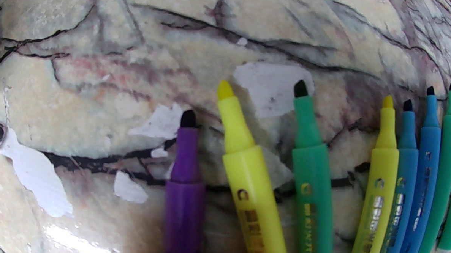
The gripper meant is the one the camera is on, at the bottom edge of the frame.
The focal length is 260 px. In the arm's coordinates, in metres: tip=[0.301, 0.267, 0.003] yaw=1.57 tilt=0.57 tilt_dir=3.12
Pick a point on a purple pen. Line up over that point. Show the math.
Purple pen: at (185, 188)
Where the gripper would land: (199, 245)
Error right in the image ≈ -0.005 m
Error up in the image ≈ 0.025 m
Image right, in the arm's axes = (cos(yaw), sin(yaw)) = (cos(1.57), sin(1.57)) = (0.001, 1.000)
Image up, in the arm's axes = (-sin(yaw), cos(yaw)) = (-1.000, 0.001)
Move = error right · image right + error up · image up = -0.005 · (0.001, 1.000) + 0.025 · (-1.000, 0.001) = (-0.025, -0.005) m
Target = tip + move = (0.301, 0.267) + (-0.025, -0.005) = (0.276, 0.262) m
Length of the move = √((-0.025)² + (-0.005)²) = 0.025 m
Lined up already (within 0.02 m)? 0.025 ≥ 0.02, so no
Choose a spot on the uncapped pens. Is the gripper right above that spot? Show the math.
Uncapped pens: at (310, 168)
Where the gripper would land: (199, 245)
Error right in the image ≈ 0.042 m
Error up in the image ≈ 0.029 m
Image right, in the arm's axes = (cos(yaw), sin(yaw)) = (cos(1.57), sin(1.57)) = (0.001, 1.000)
Image up, in the arm's axes = (-sin(yaw), cos(yaw)) = (-1.000, 0.001)
Move = error right · image right + error up · image up = 0.042 · (0.001, 1.000) + 0.029 · (-1.000, 0.001) = (-0.029, 0.042) m
Target = tip + move = (0.301, 0.267) + (-0.029, 0.042) = (0.272, 0.309) m
Length of the move = √((-0.029)² + 0.042²) = 0.051 m
Lined up (within 0.02 m)? 0.051 ≥ 0.02, so no
